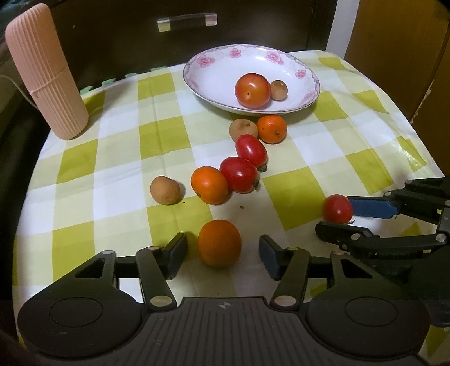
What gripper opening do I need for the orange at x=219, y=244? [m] 0.031 m.
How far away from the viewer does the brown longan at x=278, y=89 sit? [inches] 9.4 in.
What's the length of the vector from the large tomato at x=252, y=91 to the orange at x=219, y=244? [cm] 17.4 cm.
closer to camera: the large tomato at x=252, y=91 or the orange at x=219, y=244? The orange.
